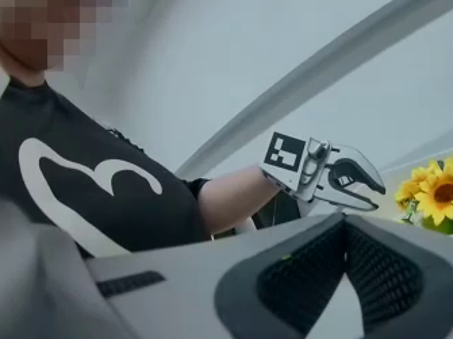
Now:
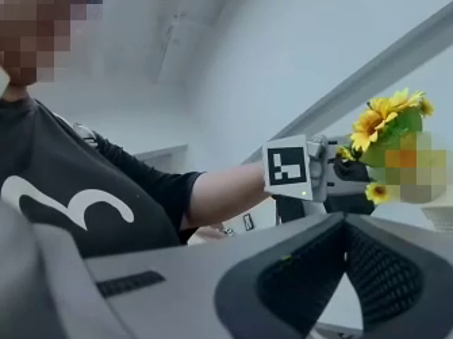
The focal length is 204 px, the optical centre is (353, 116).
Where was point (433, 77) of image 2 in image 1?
[358, 86]
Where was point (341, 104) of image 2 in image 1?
[267, 114]
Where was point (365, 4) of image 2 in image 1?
[292, 10]
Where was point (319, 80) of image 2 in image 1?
[244, 88]
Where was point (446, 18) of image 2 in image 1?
[373, 27]
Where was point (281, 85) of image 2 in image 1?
[206, 93]
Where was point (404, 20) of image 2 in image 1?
[329, 28]
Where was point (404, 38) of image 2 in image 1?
[329, 46]
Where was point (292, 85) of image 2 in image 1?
[217, 94]
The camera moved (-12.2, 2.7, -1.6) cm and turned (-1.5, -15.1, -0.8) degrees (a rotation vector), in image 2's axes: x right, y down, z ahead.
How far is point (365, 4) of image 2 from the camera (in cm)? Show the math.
Match in image 1: (292, 10)
Lens distortion: too large to triangulate
Depth: about 108.5 cm
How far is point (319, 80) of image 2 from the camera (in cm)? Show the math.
Match in image 1: (244, 88)
Lens distortion: too large to triangulate
Depth: about 130.3 cm
